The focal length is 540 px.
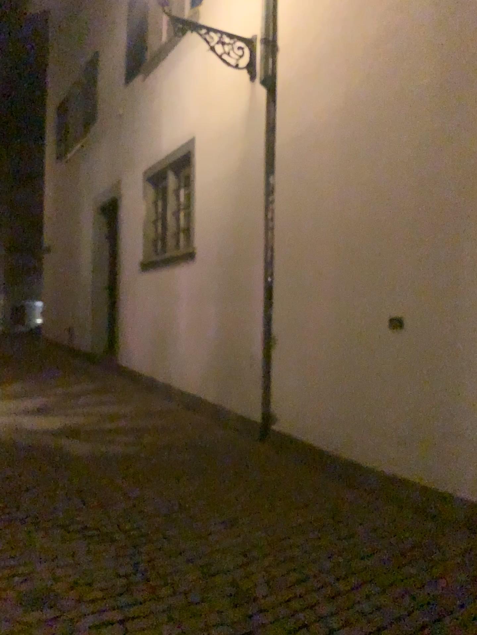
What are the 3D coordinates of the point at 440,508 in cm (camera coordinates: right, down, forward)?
(122, 120, 324)

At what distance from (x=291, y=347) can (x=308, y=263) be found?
29.2 inches

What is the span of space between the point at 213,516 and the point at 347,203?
2413 millimetres

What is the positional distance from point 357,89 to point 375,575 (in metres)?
3.26

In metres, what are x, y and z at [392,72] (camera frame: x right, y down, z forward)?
(1.07, -1.65, 3.70)

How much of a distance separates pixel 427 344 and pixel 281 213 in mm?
1952

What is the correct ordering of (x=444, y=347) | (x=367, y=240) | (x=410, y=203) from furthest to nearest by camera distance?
(x=367, y=240) → (x=410, y=203) → (x=444, y=347)

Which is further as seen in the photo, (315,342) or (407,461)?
(315,342)

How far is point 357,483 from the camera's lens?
3865 millimetres

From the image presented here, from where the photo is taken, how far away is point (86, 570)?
2689mm

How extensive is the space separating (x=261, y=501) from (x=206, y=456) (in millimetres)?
970

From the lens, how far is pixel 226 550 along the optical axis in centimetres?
299

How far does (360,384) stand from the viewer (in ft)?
12.6

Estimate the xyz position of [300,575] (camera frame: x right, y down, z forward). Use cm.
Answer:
(33, 137, 276)

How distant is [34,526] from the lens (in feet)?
10.2

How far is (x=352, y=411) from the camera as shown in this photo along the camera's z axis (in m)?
3.89

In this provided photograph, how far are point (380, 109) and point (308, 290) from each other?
146cm

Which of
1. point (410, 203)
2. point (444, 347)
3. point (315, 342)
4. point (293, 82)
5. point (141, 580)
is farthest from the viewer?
point (293, 82)

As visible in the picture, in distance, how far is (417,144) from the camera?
11.5 ft

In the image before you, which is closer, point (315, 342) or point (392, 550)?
point (392, 550)

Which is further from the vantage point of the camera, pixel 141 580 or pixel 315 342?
pixel 315 342

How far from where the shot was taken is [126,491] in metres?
3.74

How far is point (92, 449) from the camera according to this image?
461 cm
